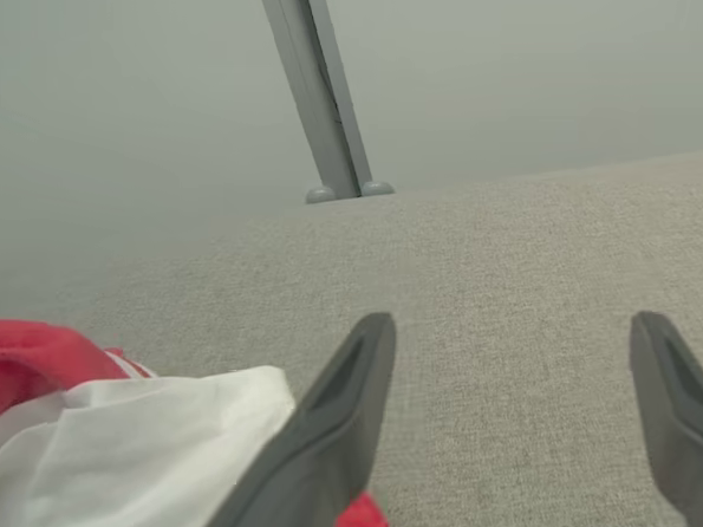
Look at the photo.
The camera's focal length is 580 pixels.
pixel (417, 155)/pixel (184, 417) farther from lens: pixel (417, 155)
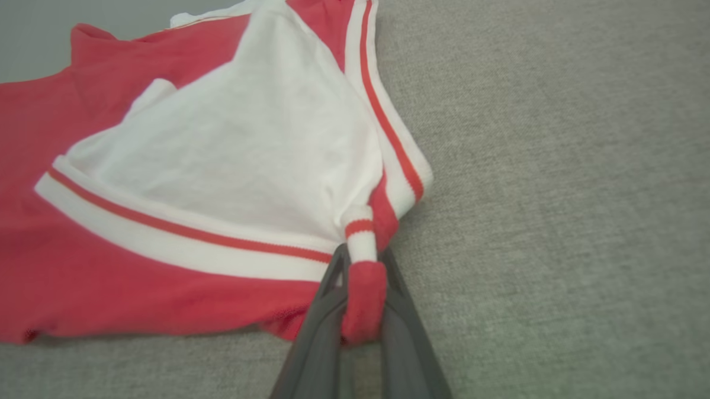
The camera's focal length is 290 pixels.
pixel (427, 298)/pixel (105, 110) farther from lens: pixel (105, 110)
